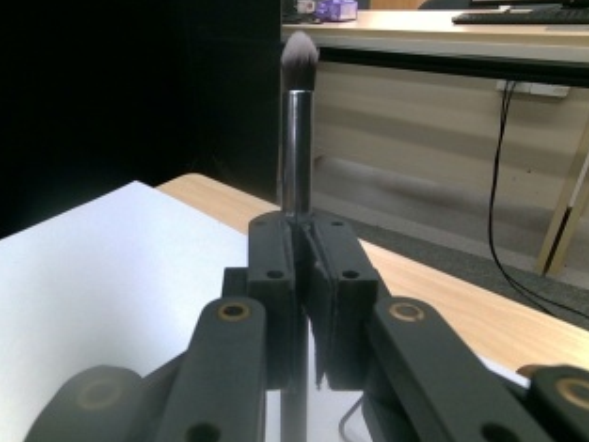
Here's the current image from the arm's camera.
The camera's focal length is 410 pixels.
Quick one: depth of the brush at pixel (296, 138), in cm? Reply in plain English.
Along the camera's viewing axis, the brush at pixel (296, 138) is 10.8 centimeters out.
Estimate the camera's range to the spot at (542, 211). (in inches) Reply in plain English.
The spot at (542, 211) appears at a camera distance of 55.3 inches.
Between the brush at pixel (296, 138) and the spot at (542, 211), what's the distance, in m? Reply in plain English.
Between the brush at pixel (296, 138) and the spot at (542, 211), the distance is 1.526 meters.
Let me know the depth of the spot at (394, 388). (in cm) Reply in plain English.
The z-distance from the camera to the spot at (394, 388) is 6.3 centimeters.
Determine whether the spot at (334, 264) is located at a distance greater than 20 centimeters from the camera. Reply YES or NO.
NO
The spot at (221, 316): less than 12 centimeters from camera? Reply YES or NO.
YES
